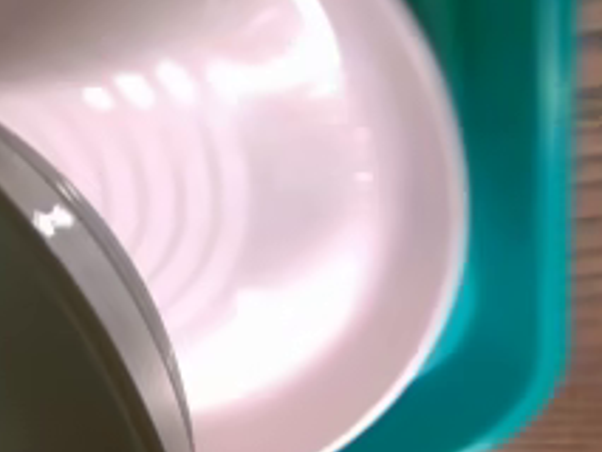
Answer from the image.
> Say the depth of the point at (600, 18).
6.1 inches
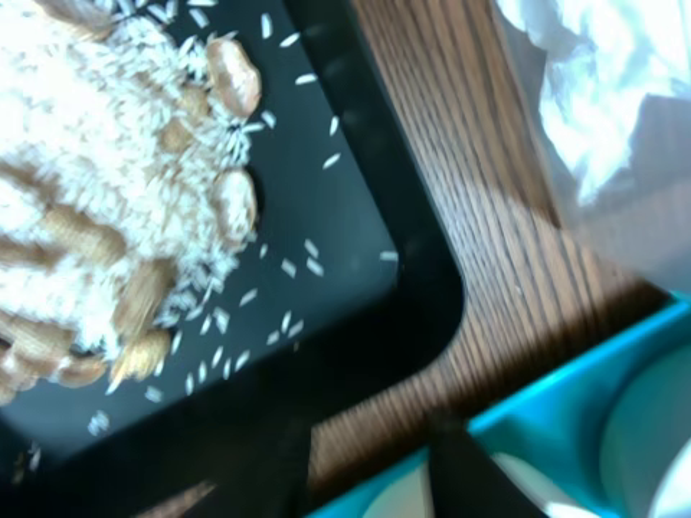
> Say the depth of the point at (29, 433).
6.7 inches
